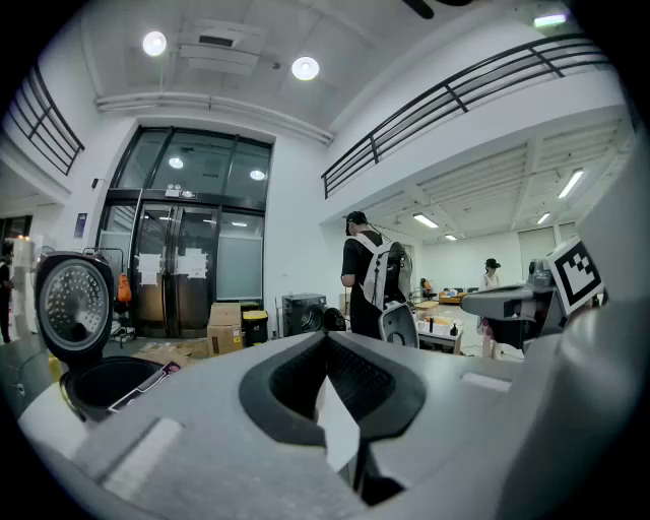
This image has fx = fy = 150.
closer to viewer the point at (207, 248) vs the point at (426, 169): the point at (426, 169)
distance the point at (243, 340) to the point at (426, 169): 3.61 m
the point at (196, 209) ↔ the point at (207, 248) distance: 0.81 m
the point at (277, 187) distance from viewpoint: 3.05 m
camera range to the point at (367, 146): 2.43 m
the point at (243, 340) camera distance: 2.20 m
